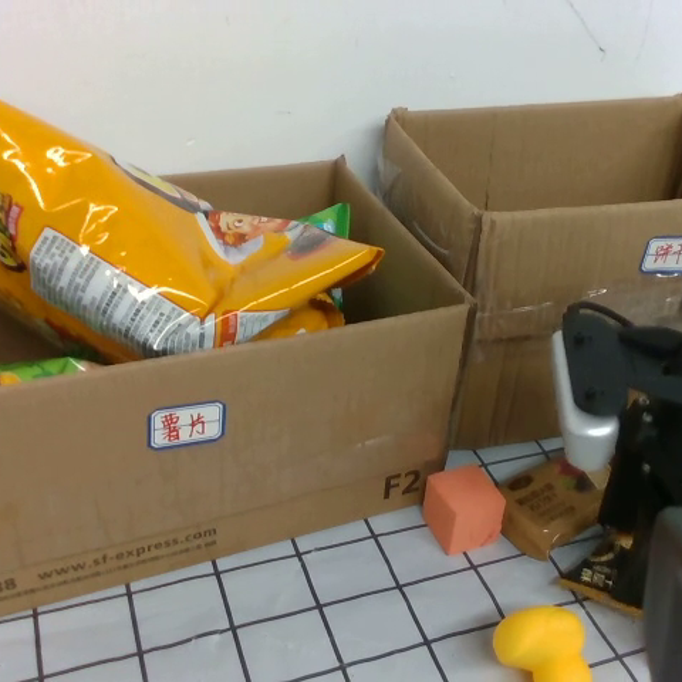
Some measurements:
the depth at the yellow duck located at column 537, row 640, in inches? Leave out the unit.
17.1
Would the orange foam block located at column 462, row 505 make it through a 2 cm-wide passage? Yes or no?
No
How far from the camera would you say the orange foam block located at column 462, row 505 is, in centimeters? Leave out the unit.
51.3
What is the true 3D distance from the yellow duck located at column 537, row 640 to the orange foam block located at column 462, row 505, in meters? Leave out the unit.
0.100
